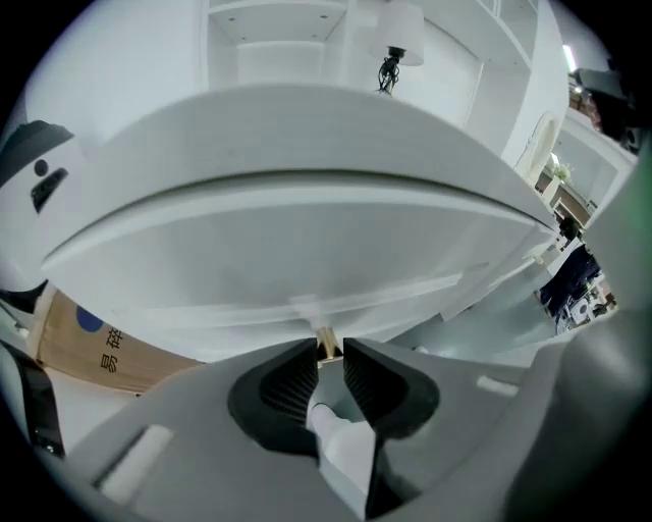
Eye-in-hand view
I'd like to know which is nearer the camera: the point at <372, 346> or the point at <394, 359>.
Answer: The point at <394, 359>
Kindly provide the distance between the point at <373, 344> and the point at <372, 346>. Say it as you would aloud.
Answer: Four millimetres
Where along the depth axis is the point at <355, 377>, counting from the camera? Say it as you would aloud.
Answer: Ninety-seven millimetres
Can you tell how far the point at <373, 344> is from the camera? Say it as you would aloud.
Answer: Ninety-four millimetres
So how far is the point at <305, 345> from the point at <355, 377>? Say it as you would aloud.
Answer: Forty-six millimetres
